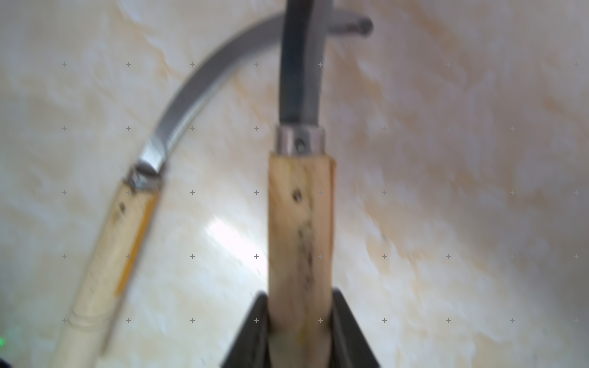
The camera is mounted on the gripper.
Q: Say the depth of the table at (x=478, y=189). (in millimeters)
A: 153 millimeters.
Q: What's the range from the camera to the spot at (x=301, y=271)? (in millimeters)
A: 67 millimeters.
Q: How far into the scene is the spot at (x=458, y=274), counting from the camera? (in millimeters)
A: 159 millimeters.
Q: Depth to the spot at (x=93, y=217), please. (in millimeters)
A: 153 millimeters.
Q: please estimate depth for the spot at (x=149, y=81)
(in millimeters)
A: 144 millimeters.
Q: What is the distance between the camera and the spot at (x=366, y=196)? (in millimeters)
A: 153 millimeters.
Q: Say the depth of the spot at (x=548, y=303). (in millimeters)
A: 162 millimeters.
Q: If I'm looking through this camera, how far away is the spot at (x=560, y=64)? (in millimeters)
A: 143 millimeters.
